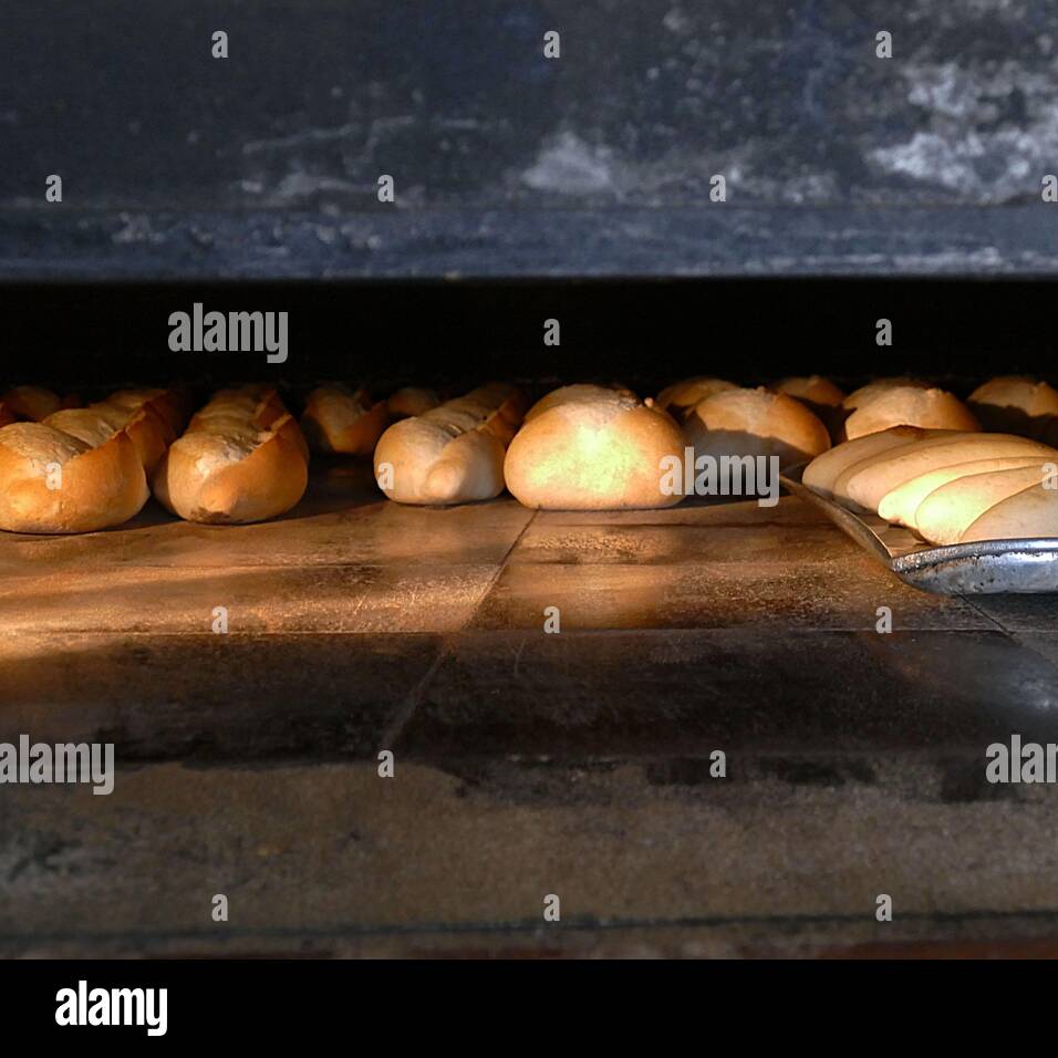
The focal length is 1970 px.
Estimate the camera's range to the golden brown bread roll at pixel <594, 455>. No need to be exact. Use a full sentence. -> The z-distance from the camera to the golden brown bread roll at pixel <594, 455> is 113 cm.
